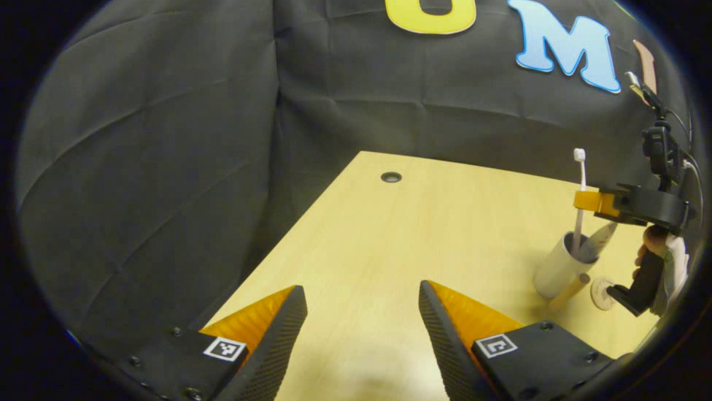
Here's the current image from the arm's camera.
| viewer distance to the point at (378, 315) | 29.3 centimeters |
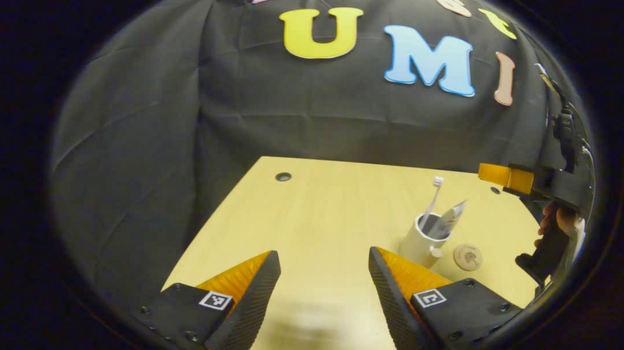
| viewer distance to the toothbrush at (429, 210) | 31.3 centimeters |
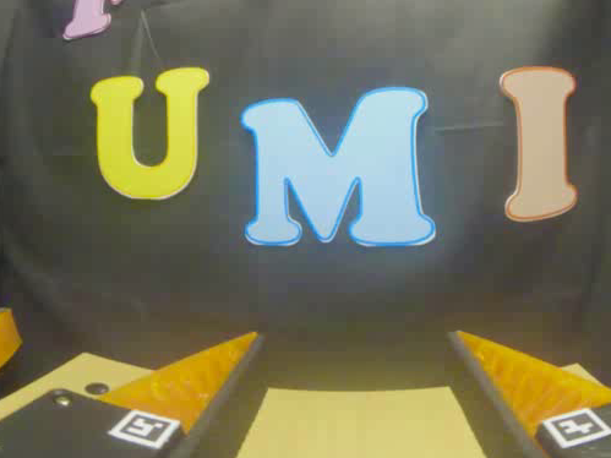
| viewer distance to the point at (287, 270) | 72.1 centimeters |
